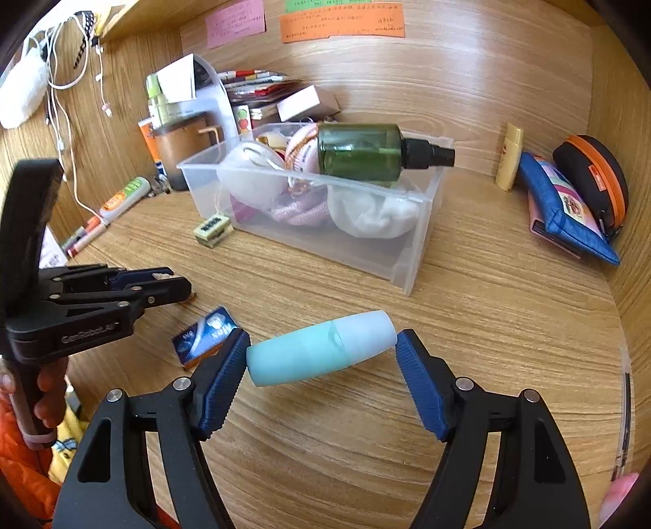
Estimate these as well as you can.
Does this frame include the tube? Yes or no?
yes
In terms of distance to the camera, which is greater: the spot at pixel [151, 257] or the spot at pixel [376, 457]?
the spot at pixel [151, 257]
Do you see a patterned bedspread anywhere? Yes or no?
no
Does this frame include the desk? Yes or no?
yes
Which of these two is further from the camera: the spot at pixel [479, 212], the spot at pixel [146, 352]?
the spot at pixel [479, 212]
